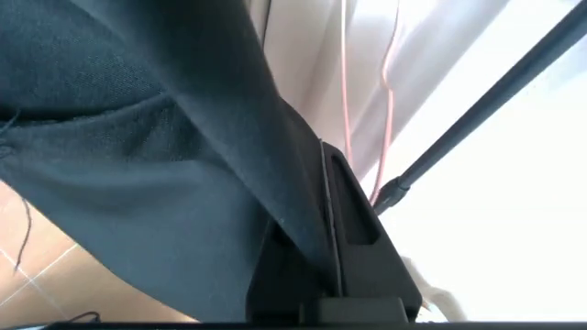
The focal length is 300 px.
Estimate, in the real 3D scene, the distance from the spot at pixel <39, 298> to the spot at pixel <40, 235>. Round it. 23 cm
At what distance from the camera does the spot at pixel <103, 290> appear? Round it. 101 cm
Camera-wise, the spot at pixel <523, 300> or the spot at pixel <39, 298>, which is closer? The spot at pixel <523, 300>
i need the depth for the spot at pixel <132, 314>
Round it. 98 cm
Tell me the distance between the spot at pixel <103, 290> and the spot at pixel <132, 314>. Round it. 14 cm
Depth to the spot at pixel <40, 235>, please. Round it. 106 cm
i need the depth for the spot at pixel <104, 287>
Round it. 101 cm
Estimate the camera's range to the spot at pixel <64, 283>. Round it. 100 cm
